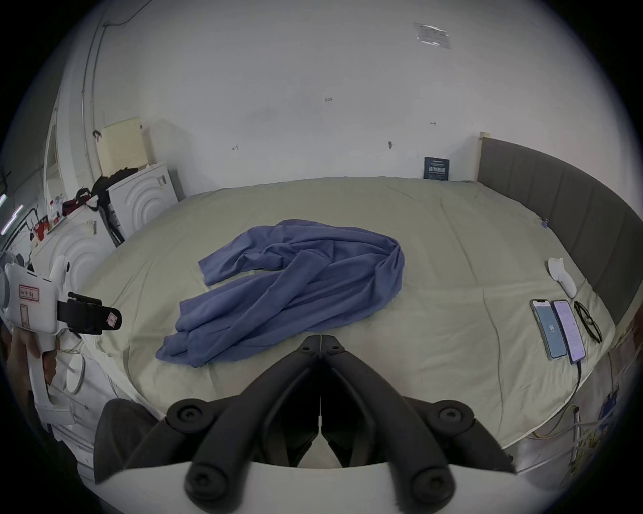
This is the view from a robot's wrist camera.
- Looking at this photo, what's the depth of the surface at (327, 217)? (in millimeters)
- Approx. 560mm.
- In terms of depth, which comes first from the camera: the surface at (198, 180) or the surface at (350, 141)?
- The surface at (350, 141).
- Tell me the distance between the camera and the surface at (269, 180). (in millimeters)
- Approx. 1179mm.
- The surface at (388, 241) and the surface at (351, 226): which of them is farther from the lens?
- The surface at (351, 226).
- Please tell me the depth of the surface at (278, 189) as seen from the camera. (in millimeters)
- Approx. 903mm.
